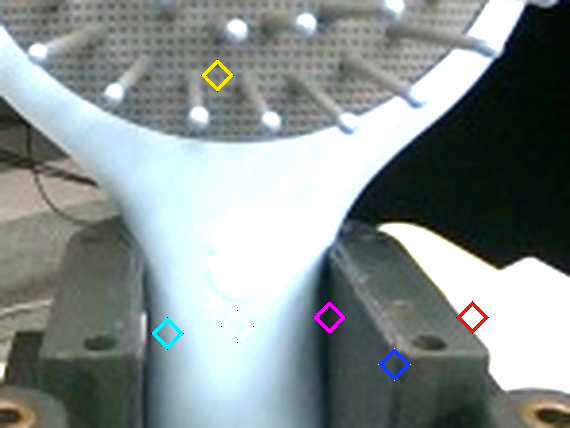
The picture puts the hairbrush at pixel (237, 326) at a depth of 9 centimeters.
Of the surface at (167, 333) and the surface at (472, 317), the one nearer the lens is the surface at (167, 333).
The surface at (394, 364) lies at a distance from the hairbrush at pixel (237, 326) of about 2 centimeters.
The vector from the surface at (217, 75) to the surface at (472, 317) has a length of 43 centimeters.
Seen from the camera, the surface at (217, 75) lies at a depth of 9 centimeters.
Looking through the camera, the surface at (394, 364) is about 8 centimeters away.
